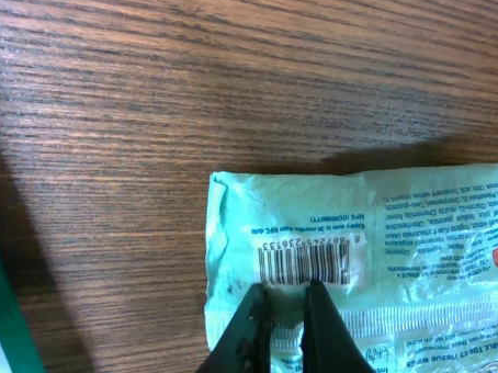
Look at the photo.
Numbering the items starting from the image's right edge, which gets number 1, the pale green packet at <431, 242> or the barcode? The pale green packet
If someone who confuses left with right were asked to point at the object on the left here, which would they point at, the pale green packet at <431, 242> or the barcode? The pale green packet
